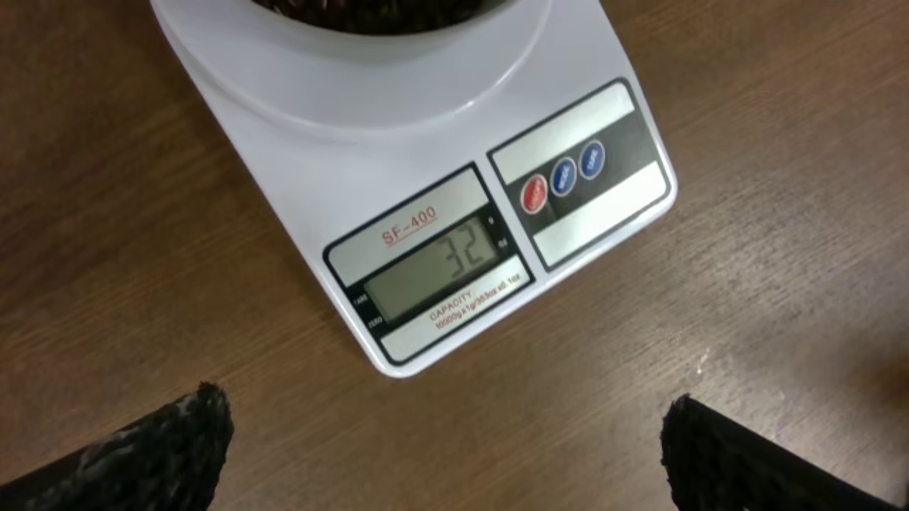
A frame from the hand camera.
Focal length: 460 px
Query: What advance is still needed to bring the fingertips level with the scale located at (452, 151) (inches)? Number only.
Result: 4.2
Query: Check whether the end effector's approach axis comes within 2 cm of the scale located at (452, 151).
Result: No.
